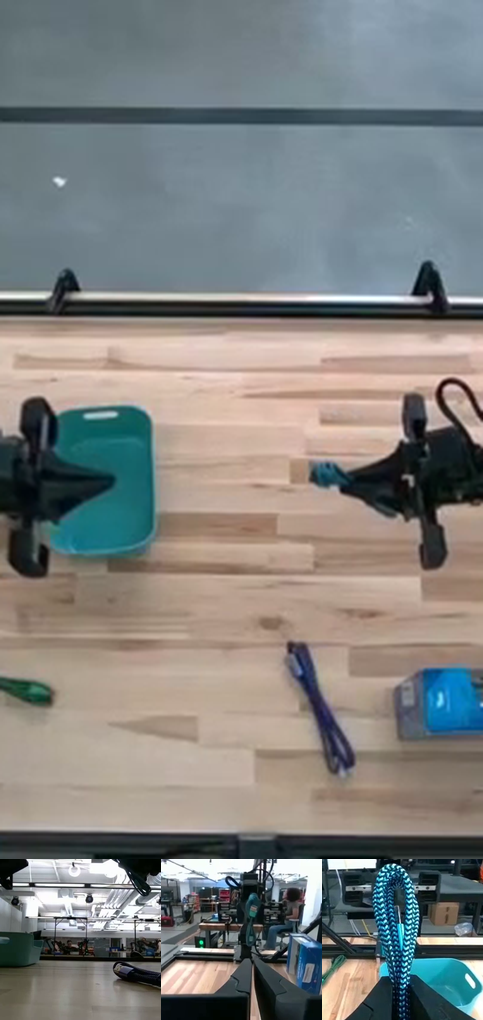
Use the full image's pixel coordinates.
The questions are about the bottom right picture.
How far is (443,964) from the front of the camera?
52.7 centimetres

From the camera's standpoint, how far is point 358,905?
0.395m

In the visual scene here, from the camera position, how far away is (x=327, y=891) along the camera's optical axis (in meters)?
3.240

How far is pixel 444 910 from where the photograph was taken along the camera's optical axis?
328.4 cm

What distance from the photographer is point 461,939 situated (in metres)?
0.826

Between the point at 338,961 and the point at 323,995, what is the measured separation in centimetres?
15.0

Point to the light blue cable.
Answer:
[395,923]

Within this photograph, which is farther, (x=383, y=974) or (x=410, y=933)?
(x=383, y=974)

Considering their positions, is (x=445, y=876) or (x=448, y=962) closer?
(x=448, y=962)

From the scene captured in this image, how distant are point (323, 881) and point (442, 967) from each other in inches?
134.74

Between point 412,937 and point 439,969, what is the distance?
0.446 m

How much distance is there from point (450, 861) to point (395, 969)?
354.0 centimetres

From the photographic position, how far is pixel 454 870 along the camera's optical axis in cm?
147.8

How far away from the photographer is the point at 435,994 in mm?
82

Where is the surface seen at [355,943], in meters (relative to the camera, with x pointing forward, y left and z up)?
(0.750, 0.174, -0.016)

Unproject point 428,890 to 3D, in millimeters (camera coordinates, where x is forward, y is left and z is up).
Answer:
(409, -48, 94)

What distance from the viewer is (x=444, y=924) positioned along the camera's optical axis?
3.370 m

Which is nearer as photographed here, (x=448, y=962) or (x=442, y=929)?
(x=448, y=962)
